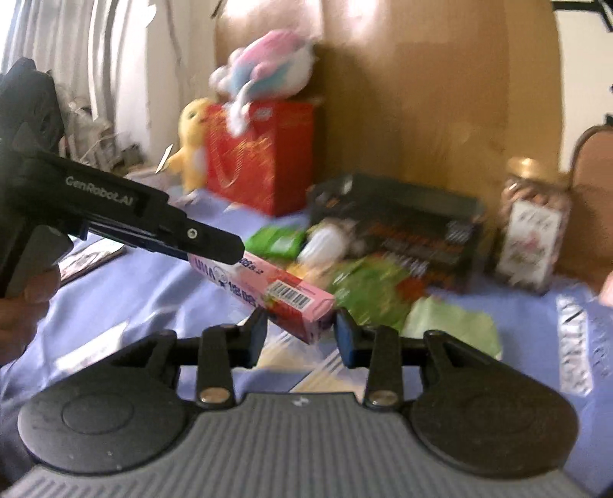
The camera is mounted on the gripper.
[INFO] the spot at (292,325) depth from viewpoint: 126 millimeters.
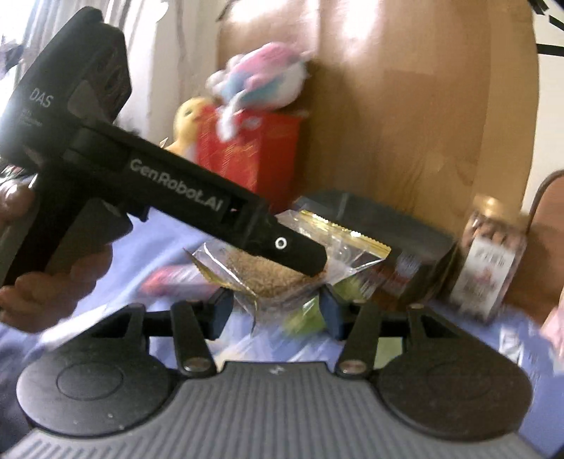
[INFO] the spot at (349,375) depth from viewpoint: 52 millimeters.
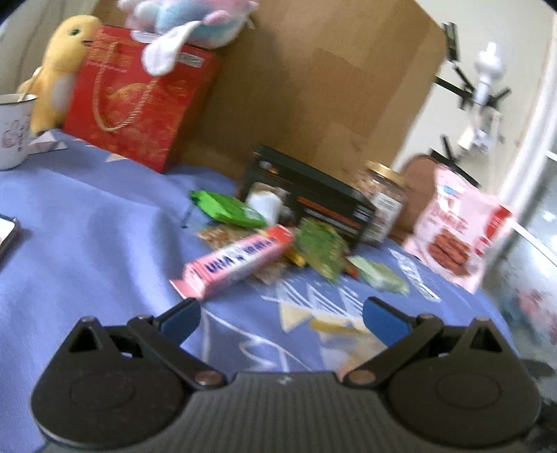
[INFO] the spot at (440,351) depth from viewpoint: 79 millimeters.
